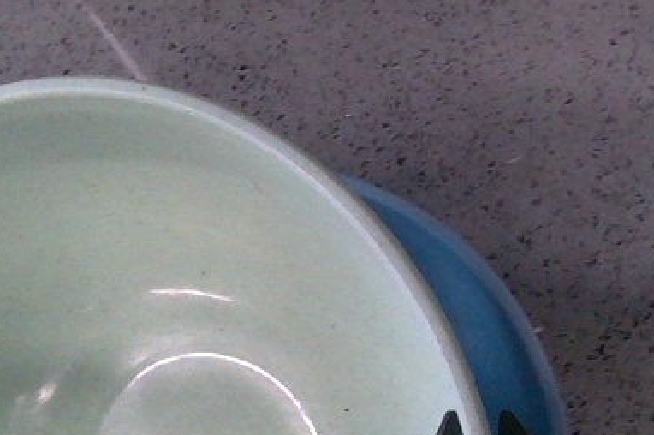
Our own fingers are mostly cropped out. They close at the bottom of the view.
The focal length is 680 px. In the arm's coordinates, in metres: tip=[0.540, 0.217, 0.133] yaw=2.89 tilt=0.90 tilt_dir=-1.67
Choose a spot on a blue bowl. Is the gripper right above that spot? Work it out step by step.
Blue bowl: at (511, 367)
Going straight down, the gripper lands at: (456, 430)
Offset right in the image ≈ 0.007 m
Offset up in the image ≈ 0.022 m
Image right, in the arm's axes = (cos(yaw), sin(yaw)) = (cos(2.89), sin(2.89)) = (-0.969, 0.249)
Image up, in the arm's axes = (-sin(yaw), cos(yaw)) = (-0.249, -0.969)
Move = offset right × image right + offset up × image up = 0.007 × (-0.969, 0.249) + 0.022 × (-0.249, -0.969) = (-0.012, -0.020) m
New position = tip + move = (0.540, 0.217) + (-0.012, -0.020) = (0.528, 0.197) m
Distance to move = √((-0.012)² + (-0.020)²) = 0.023 m
Lined up (within 0.02 m)? 0.023 ≥ 0.02, so no
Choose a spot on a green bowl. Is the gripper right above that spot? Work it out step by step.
Green bowl: at (160, 375)
Going straight down, the gripper lands at: (456, 430)
Offset right in the image ≈ -0.064 m
Offset up in the image ≈ 0.016 m
Image right, in the arm's axes = (cos(yaw), sin(yaw)) = (cos(2.89), sin(2.89)) = (-0.969, 0.249)
Image up, in the arm's axes = (-sin(yaw), cos(yaw)) = (-0.249, -0.969)
Move = offset right × image right + offset up × image up = -0.064 × (-0.969, 0.249) + 0.016 × (-0.249, -0.969) = (0.058, -0.031) m
New position = tip + move = (0.540, 0.217) + (0.058, -0.031) = (0.598, 0.186) m
Distance to move = √(0.058² + (-0.031)²) = 0.066 m
Lined up (within 0.02 m)? 0.066 ≥ 0.02, so no
